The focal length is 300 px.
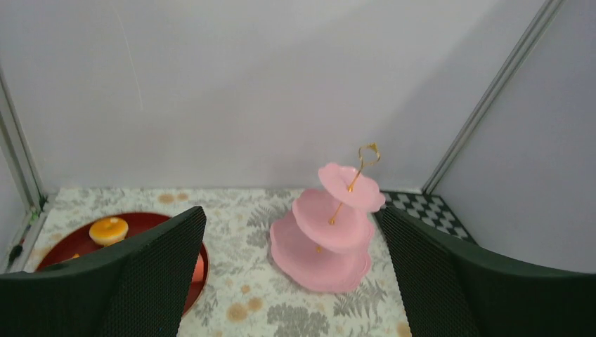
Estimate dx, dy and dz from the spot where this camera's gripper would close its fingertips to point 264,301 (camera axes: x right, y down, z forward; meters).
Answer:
(-0.070, 0.251, 0.477)

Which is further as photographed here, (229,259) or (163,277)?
(229,259)

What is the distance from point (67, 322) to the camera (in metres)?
0.062

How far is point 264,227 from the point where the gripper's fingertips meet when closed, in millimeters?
655

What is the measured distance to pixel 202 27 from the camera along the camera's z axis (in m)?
0.579

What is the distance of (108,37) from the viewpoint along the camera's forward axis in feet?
1.789

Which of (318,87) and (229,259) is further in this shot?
(318,87)

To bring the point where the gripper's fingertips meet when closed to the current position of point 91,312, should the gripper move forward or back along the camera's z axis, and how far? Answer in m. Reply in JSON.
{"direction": "back", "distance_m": 0.082}

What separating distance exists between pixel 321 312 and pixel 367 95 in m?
0.543

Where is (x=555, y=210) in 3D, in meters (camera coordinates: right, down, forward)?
(0.657, 0.101, 0.766)

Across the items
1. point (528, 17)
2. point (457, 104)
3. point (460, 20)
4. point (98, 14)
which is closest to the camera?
point (98, 14)

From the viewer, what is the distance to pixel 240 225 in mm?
771

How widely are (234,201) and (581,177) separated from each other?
868mm

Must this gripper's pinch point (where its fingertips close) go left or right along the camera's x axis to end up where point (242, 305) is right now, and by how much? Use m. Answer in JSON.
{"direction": "left", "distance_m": 0.112}

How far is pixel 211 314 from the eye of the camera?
57.7cm

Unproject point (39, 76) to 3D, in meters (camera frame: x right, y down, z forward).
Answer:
(-0.483, -0.176, 0.554)

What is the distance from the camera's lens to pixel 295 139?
827 millimetres

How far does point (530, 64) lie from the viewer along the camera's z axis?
82.6 cm

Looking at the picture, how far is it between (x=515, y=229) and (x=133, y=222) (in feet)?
3.312

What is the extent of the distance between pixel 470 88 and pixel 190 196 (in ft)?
2.828

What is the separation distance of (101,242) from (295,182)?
1.710 ft

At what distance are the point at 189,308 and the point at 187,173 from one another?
35.3 cm

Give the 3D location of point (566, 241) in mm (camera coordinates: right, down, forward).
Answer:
(666, 175, 746)

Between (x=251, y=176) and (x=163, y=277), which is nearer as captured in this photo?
(x=163, y=277)

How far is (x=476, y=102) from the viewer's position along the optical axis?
935 mm

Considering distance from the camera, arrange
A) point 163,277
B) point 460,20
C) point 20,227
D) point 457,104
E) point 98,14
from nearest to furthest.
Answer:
point 163,277
point 98,14
point 20,227
point 460,20
point 457,104

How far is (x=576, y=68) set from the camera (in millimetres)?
731
